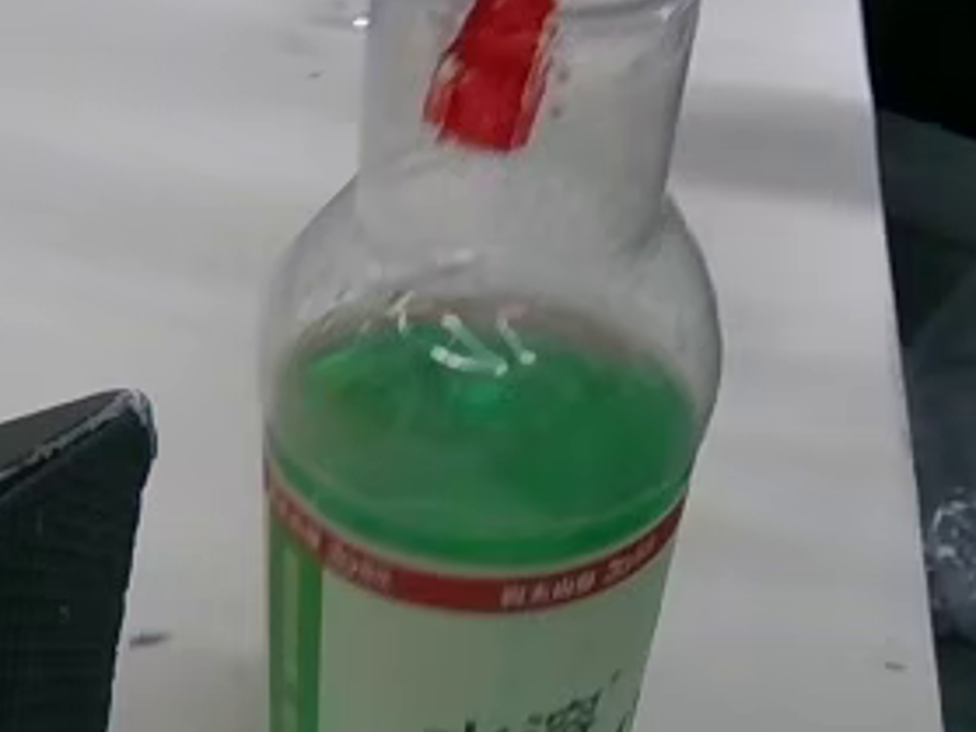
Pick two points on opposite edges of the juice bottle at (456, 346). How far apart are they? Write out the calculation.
Actual size ~ 6.1 cm
Opposite edges: (266, 339), (717, 356)
Apparent size = sqrt((717 - 266)**2 + (356 - 339)**2) = 451 px
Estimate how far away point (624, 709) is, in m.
0.208
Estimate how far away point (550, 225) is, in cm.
16.6
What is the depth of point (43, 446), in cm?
8.3
